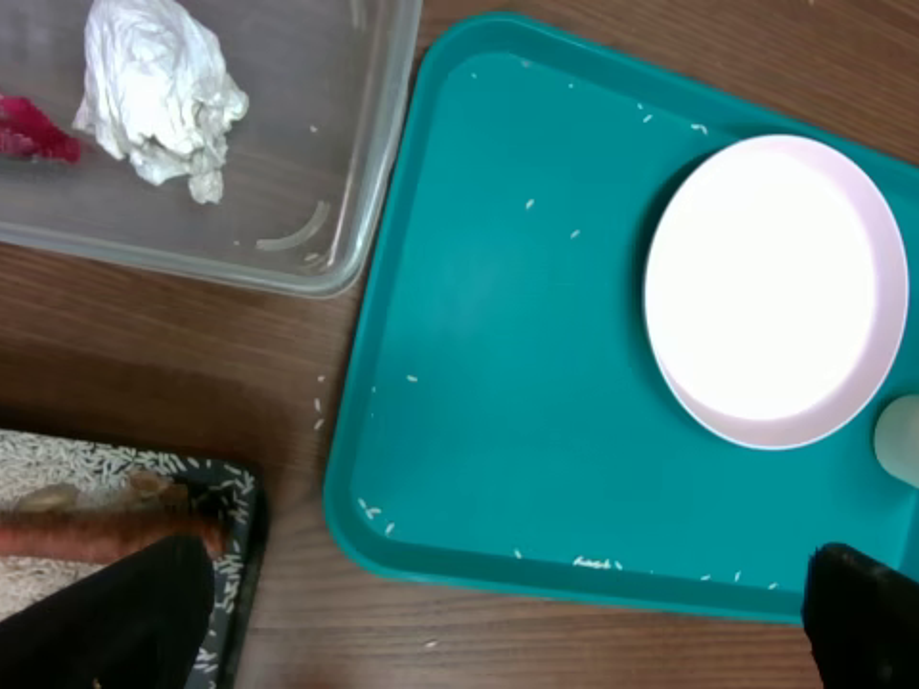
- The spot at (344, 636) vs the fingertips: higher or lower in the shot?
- The spot at (344, 636) is lower in the shot.
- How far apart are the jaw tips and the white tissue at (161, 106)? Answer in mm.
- It's 255 millimeters.
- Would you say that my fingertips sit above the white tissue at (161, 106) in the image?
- No.
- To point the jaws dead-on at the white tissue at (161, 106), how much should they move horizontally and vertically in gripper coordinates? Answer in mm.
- Move the gripper 145 millimeters to the left and 49 millimeters up.
